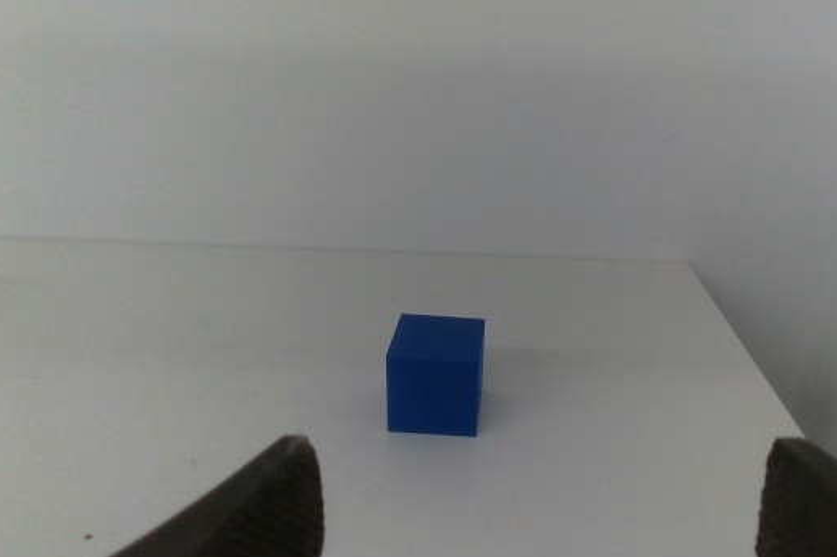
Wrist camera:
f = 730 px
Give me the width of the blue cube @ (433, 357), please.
5.1 centimeters.
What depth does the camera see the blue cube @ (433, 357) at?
39.3 centimeters.
